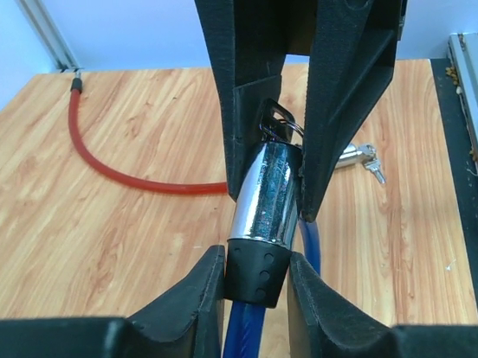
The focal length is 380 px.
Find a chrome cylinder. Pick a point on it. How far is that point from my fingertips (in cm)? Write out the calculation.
Where the fingertips would meet: pixel (262, 258), depth: about 14.9 cm
Chrome cylinder: pixel (267, 207), depth: about 13.3 cm
Ahead = object depth - fingertip depth = 13.3 - 14.9 = -1.6 cm
Right of the fingertips: about 0.2 cm
Down from the fingertips: about -2.0 cm
Distance = sqrt(ahead^2 + right^2 + down^2) = sqrt((-1.6)^2 + 0.2^2 + (-2.0)^2) = 2.6 cm
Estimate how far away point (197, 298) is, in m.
0.09
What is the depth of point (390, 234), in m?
0.38
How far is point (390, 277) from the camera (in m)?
0.35
